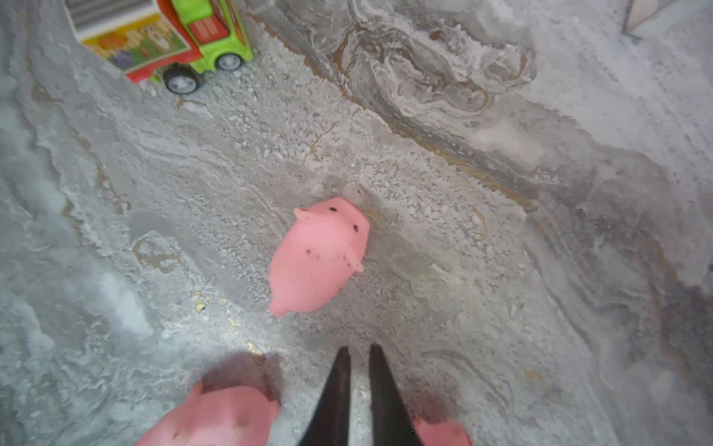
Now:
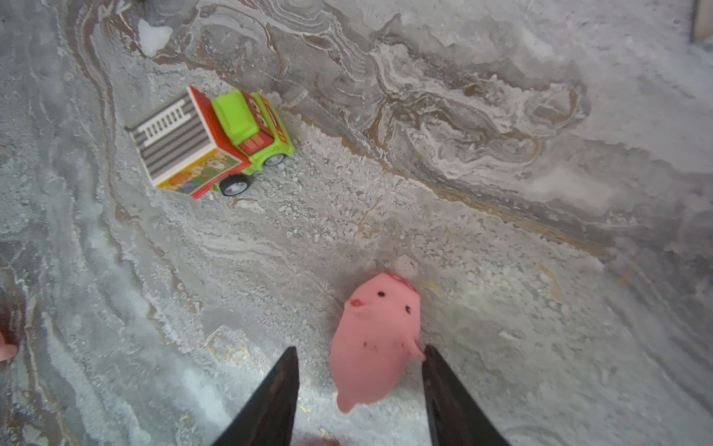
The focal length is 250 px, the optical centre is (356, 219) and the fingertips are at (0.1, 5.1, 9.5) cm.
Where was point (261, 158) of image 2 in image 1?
[213, 52]
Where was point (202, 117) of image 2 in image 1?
out of view
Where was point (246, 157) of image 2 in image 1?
[196, 46]
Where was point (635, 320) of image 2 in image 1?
[544, 265]
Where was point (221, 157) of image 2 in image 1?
[165, 31]
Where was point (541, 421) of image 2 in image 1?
[456, 346]
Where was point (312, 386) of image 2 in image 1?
[243, 300]
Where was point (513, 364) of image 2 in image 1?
[439, 294]
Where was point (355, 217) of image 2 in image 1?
[309, 138]
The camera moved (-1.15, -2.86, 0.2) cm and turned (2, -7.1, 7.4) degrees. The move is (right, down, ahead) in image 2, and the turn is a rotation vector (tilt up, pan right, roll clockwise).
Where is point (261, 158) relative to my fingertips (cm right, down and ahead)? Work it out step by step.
Same point in image 1: (213, 52)
Lens distortion: small, but non-square pixels can throw off triangulation
Depth ≈ 11.2 cm
Right of the camera ≈ -4.3 cm
Down from the camera ≈ -2.5 cm
From the fingertips = (right, down, depth) − fingertips = (-4.3, -2.5, 11.2) − (0.1, 5.1, 9.5) = (-4.4, -7.6, 1.7) cm
Would the fingertips close on that exact spot? no
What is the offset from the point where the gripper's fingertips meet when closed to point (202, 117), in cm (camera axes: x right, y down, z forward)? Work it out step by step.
Same point in image 1: out of view, so can't triangulate
Depth ≈ 9.2 cm
Right of the camera ≈ -5.7 cm
Down from the camera ≈ -3.5 cm
From the fingertips = (right, down, depth) − fingertips = (-5.7, -3.5, 9.2) − (0.1, 5.1, 9.5) = (-5.8, -8.6, -0.3) cm
Would the fingertips close on that exact spot? no
